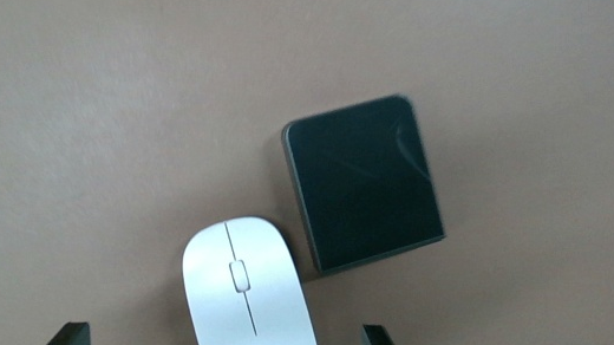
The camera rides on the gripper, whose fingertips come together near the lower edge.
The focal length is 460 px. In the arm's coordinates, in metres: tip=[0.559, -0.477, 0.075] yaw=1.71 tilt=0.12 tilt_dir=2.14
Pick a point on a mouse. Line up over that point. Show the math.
Mouse: pixel (252, 320)
Where the gripper would land: (221, 286)
Gap right in the picture ≈ 0.016 m
Gap up in the picture ≈ -0.017 m
Picture right, in the arm's axes = (cos(yaw), sin(yaw)) = (cos(1.71), sin(1.71)) = (-0.139, 0.990)
Picture up, in the arm's axes = (-sin(yaw), cos(yaw)) = (-0.990, -0.139)
Move = gap right * picture right + gap up * picture up = 0.016 * (-0.139, 0.990) + (-0.017) * (-0.990, -0.139) = (0.015, 0.018) m
Goal = tip + move = (0.559, -0.477) + (0.015, 0.018) = (0.574, -0.459) m
Length of the move = sqrt(0.015^2 + 0.018^2) = 0.023 m
Lined up to begin with (within 0.02 m)? 0.023 >= 0.02, so no
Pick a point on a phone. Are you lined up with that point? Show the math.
Phone: pixel (365, 182)
Where the gripper would land: (221, 286)
Gap right in the picture ≈ 0.078 m
Gap up in the picture ≈ 0.048 m
Picture right, in the arm's axes = (cos(yaw), sin(yaw)) = (cos(1.71), sin(1.71)) = (-0.139, 0.990)
Picture up, in the arm's axes = (-sin(yaw), cos(yaw)) = (-0.990, -0.139)
Move = gap right * picture right + gap up * picture up = 0.078 * (-0.139, 0.990) + 0.048 * (-0.990, -0.139) = (-0.058, 0.071) m
Goal = tip + move = (0.559, -0.477) + (-0.058, 0.071) = (0.501, -0.406) m
Length of the move = sqrt((-0.058)^2 + 0.071^2) = 0.092 m
Lined up (within 0.02 m)? 0.092 >= 0.02, so no
